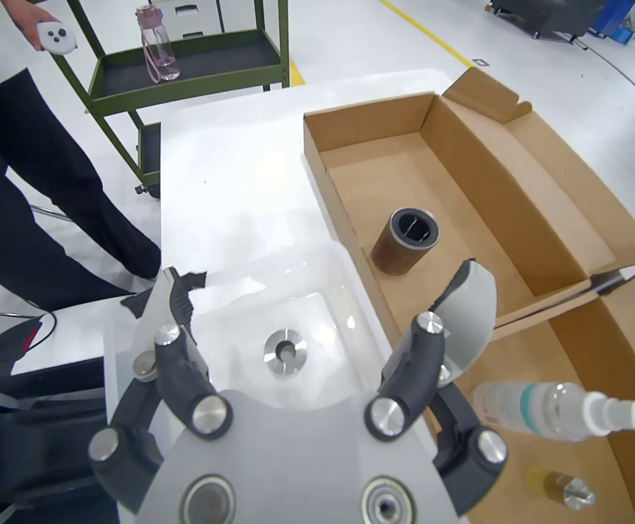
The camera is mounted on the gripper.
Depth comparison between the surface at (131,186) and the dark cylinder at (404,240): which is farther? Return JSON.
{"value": "surface at (131,186)"}
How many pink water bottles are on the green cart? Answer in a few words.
Just one
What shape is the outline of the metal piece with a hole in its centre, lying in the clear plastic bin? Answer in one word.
Round
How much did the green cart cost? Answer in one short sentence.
The photo can't tell me what the cart cost.
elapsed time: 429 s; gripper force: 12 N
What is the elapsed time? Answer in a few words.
429 s
